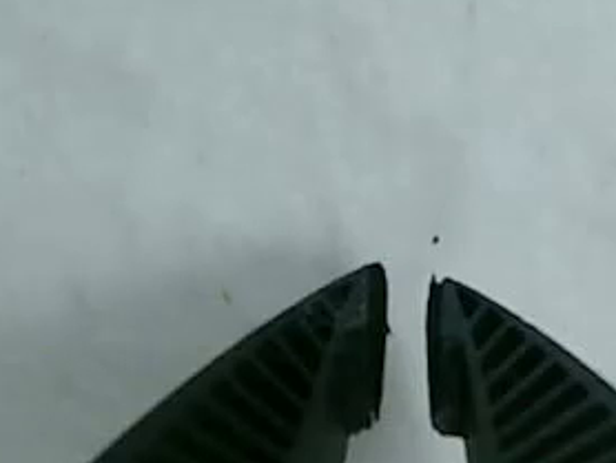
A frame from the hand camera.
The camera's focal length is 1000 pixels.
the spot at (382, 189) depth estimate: 18.0cm.
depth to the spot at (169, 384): 17.3cm.
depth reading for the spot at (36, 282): 17.7cm.
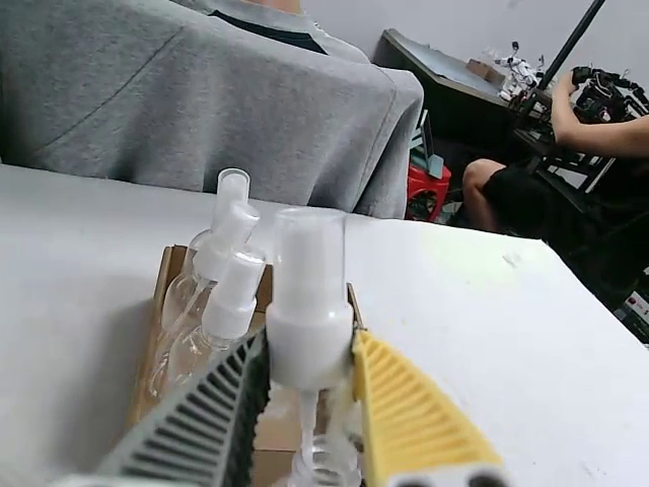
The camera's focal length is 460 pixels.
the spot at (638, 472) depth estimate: 39.7cm.
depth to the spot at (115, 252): 38.3cm.
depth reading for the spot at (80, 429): 26.7cm.
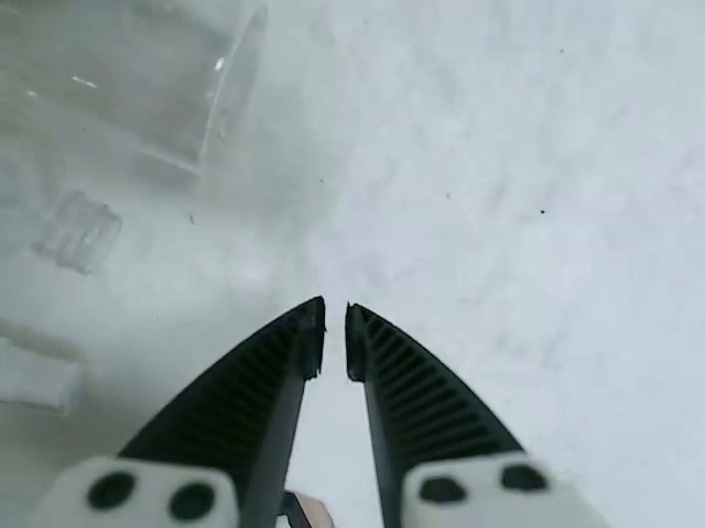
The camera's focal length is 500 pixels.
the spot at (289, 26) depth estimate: 16.4cm.
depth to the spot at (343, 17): 16.3cm.
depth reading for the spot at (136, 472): 7.7cm.
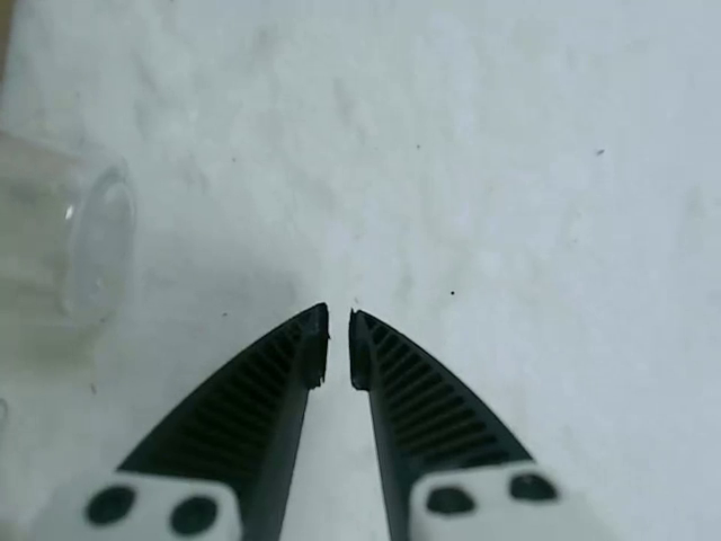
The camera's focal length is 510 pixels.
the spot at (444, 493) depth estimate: 7.9cm.
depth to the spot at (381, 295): 17.1cm.
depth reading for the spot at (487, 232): 18.1cm.
